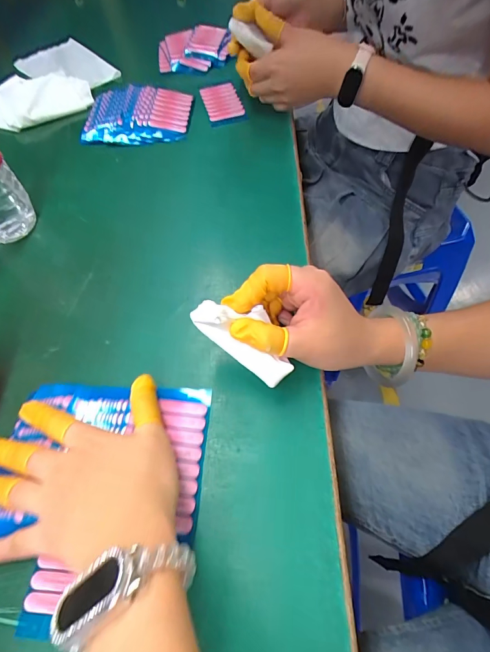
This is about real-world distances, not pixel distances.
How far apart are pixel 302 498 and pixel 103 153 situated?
0.494m

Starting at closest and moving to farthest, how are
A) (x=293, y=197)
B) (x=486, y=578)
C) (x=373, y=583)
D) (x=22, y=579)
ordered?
(x=22, y=579) < (x=486, y=578) < (x=293, y=197) < (x=373, y=583)

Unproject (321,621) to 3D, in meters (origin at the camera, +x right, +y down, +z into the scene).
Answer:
(0.047, 0.180, 0.220)

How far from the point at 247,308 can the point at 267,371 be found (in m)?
0.048

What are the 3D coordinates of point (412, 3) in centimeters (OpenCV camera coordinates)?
(18.5, -35.7, 39.8)

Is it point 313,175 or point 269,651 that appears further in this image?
point 313,175

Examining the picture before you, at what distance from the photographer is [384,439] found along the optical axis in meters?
0.420

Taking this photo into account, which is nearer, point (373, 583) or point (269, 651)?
point (269, 651)

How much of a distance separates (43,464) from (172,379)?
109 millimetres

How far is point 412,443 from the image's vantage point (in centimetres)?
41.7

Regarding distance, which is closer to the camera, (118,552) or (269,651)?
(118,552)

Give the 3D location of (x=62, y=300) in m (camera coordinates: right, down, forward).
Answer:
(-0.187, -0.026, 0.368)

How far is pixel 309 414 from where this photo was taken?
0.285m

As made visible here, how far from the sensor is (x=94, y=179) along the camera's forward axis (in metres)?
0.456

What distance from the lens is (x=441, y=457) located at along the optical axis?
1.341 feet

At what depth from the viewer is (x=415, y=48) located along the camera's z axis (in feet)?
1.411

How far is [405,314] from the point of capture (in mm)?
313

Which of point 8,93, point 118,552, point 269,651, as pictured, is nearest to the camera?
point 118,552

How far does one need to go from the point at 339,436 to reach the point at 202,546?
0.757 ft

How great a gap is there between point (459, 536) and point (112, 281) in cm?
45.7

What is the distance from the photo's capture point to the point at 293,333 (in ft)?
0.849

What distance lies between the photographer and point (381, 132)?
1.780 feet

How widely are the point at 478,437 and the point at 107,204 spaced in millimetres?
528
